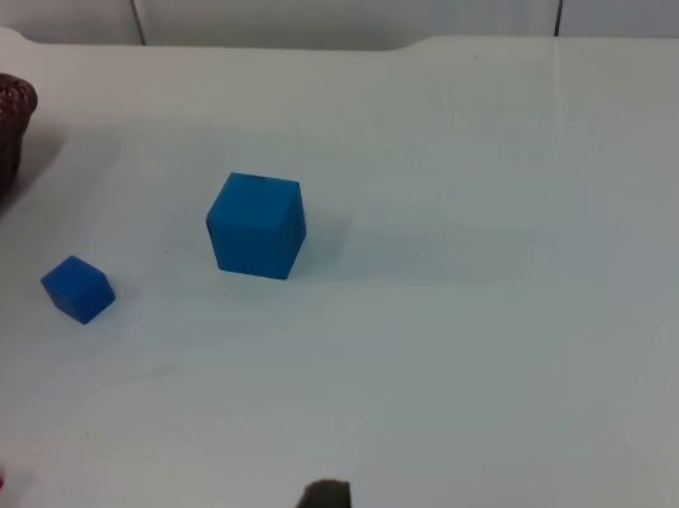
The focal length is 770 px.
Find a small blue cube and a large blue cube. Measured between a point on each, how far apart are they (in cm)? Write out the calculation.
Small blue cube: pixel (77, 290), depth ~ 49.6 cm
Large blue cube: pixel (256, 226), depth ~ 49.6 cm
Gap across the image ~ 12.0 cm
Depth gap = 49.6 - 49.6 = 0.0 cm
Distance = sqrt(gap across the image**2 + depth gap**2) = sqrt(12.0**2 + 0.0**2) = 12.0 cm
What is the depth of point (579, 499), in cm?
42.0
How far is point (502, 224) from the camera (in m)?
0.56
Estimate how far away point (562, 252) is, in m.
0.54
